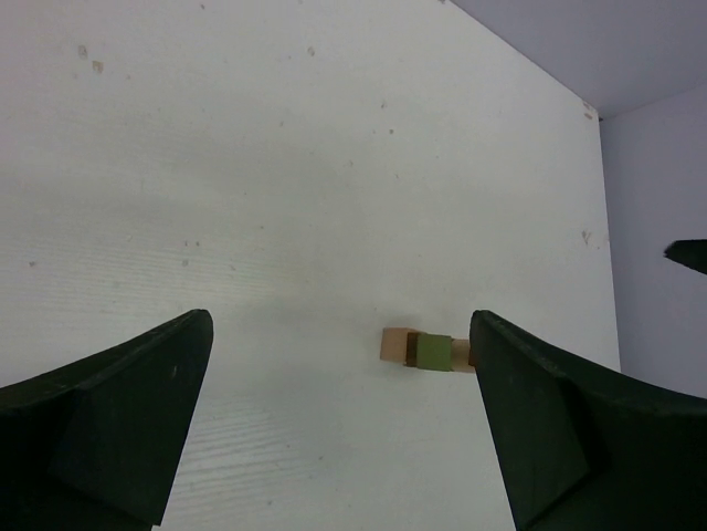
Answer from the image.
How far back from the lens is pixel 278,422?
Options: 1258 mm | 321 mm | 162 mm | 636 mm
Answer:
321 mm
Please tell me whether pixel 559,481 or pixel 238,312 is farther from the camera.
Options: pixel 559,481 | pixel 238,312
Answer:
pixel 238,312
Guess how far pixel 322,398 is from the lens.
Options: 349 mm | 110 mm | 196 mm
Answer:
349 mm
